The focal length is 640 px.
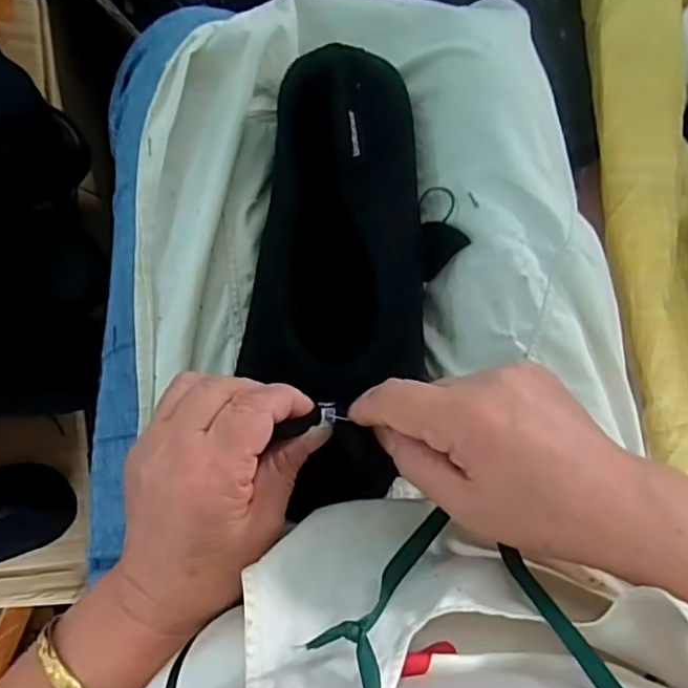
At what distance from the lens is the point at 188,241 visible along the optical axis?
0.353 m

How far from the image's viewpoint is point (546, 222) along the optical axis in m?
0.377

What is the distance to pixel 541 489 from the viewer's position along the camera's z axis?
0.258 metres

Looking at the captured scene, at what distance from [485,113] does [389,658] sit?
0.964 feet

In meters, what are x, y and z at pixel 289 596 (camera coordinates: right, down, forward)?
(-0.023, 0.106, 0.266)

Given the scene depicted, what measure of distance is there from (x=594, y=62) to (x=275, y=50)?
0.360 m

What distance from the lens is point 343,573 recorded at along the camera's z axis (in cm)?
29.1

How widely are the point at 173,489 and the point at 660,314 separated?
0.493 metres

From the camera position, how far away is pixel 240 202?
1.177 feet

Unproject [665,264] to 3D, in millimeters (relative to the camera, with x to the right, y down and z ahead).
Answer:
(293, -72, 591)

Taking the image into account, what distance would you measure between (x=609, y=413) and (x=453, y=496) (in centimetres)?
15.7

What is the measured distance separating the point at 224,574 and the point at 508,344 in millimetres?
206

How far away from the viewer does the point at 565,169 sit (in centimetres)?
40.9

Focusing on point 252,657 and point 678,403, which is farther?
point 678,403

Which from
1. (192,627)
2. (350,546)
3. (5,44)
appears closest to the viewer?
(192,627)

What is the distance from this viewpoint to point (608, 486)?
263 mm

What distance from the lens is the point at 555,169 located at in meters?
0.391

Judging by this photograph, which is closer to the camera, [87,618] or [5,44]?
[87,618]

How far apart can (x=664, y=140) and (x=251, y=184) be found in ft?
1.430

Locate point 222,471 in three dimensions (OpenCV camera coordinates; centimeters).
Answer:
(-5.1, 5.4, 26.6)

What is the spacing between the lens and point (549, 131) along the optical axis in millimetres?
394

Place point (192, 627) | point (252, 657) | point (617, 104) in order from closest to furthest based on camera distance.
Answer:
point (252, 657)
point (192, 627)
point (617, 104)

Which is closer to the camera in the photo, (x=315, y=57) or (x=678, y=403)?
(x=315, y=57)
